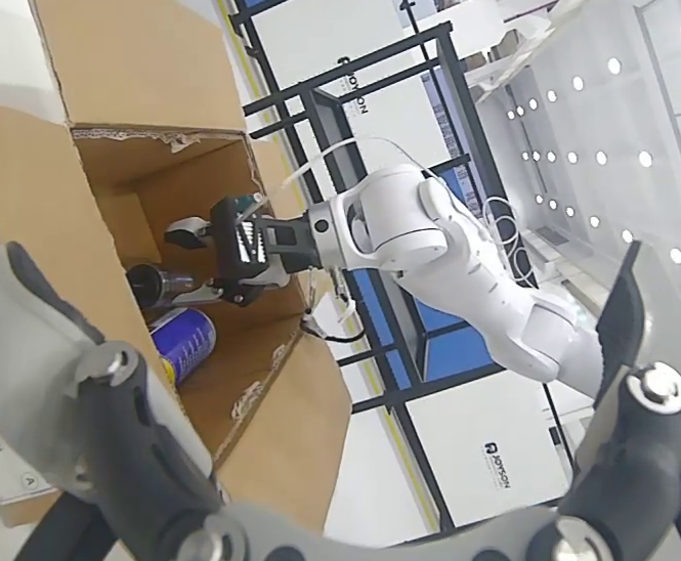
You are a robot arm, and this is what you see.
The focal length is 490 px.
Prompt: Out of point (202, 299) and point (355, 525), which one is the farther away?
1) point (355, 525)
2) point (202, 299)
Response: 1

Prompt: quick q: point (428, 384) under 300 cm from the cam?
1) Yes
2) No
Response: 1

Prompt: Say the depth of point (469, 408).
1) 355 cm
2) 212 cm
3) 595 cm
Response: 1

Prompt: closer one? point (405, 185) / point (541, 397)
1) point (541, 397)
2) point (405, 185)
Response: 2

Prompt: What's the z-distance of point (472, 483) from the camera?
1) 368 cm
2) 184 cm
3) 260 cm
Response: 1

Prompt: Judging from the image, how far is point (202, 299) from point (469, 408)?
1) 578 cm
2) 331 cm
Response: 2

